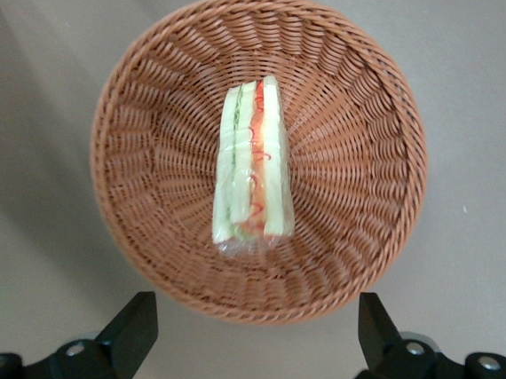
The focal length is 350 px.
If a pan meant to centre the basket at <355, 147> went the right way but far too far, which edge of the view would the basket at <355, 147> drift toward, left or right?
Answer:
left
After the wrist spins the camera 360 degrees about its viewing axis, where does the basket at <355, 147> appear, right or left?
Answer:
right
